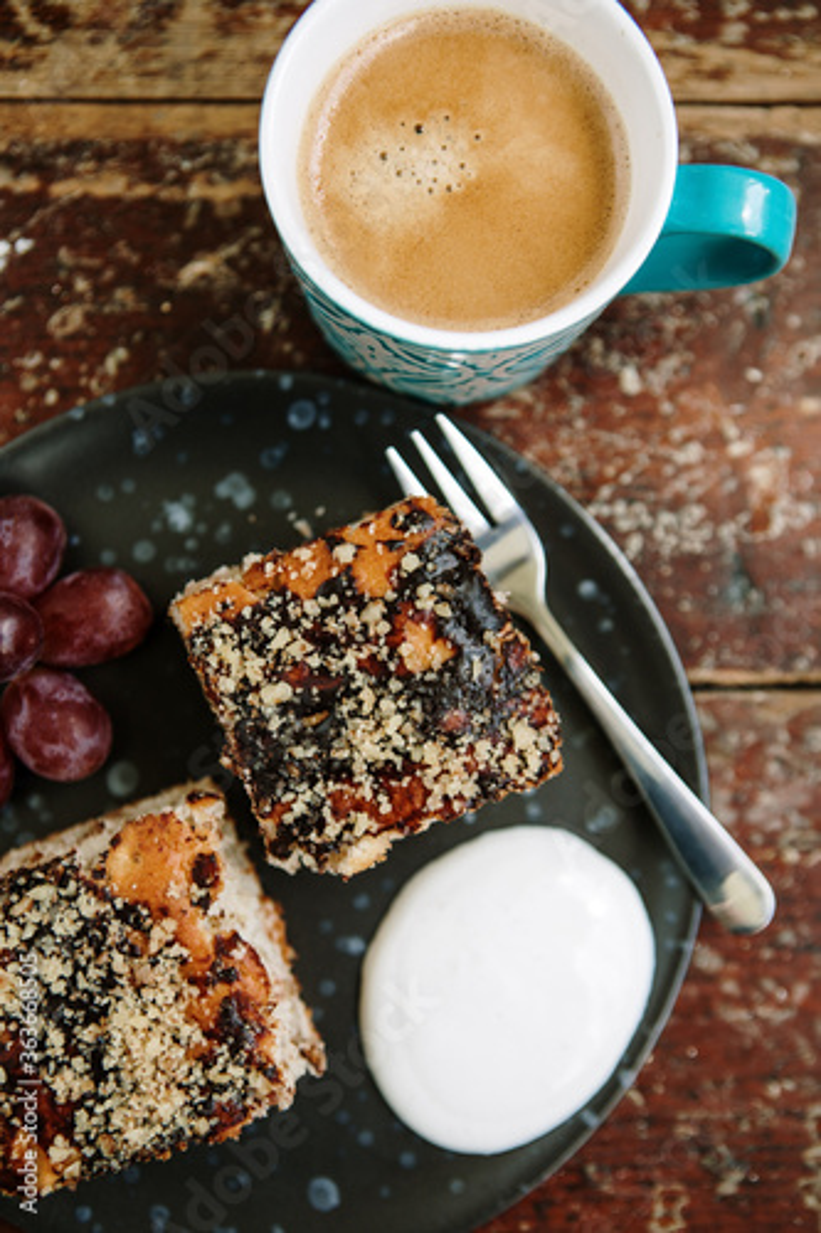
Taking its longest dimension, the metal fork measures about 5.8 inches.
Along the camera's viewing axis, the cake slice at (368, 686) is 14.1 inches out.
The distance of the metal fork at (639, 755) from the red grape at (92, 617) is about 5.4 inches.
